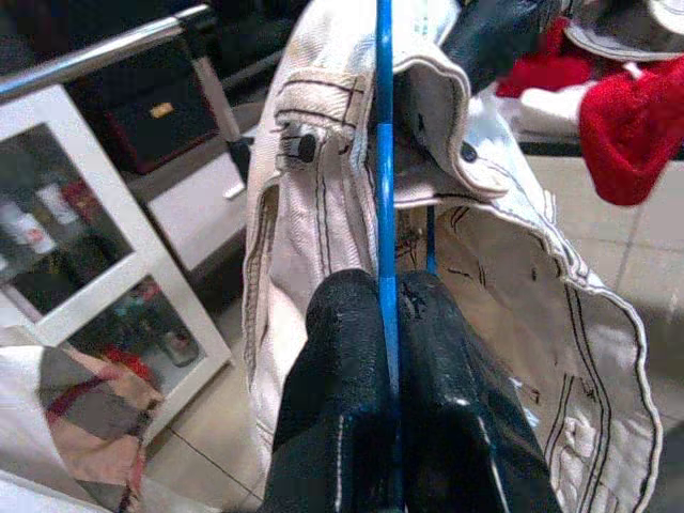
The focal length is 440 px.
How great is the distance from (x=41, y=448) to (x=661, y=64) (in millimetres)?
697

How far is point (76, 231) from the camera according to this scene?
87.7 cm

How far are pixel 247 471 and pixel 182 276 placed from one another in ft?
1.559

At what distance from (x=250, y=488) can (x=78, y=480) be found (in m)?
0.619

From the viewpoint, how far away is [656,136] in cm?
40.6

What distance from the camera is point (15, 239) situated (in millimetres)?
807

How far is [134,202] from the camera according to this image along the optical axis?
906 millimetres

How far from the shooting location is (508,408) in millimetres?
62

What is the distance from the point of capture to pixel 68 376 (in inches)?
14.85

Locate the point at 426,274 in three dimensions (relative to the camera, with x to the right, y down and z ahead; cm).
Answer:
(1.7, 0.3, 9.0)

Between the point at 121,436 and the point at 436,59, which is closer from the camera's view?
the point at 436,59

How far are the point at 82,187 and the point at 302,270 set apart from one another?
0.901m

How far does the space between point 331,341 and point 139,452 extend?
1.569 ft

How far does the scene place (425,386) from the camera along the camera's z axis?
6.3 centimetres

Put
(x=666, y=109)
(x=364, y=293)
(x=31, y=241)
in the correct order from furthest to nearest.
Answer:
(x=31, y=241) → (x=666, y=109) → (x=364, y=293)

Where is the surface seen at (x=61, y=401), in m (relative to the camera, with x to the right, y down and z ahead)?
(-0.252, 0.126, 0.378)

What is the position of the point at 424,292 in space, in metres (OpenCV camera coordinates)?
(0.015, 0.007, 0.083)

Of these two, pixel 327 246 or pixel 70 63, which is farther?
pixel 70 63

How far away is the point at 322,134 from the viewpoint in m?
0.116

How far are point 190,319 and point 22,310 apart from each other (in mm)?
355

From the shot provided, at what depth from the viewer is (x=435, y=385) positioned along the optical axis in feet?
0.203

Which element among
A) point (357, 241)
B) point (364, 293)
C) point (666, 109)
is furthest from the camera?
point (666, 109)

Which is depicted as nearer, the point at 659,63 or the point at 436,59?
the point at 436,59
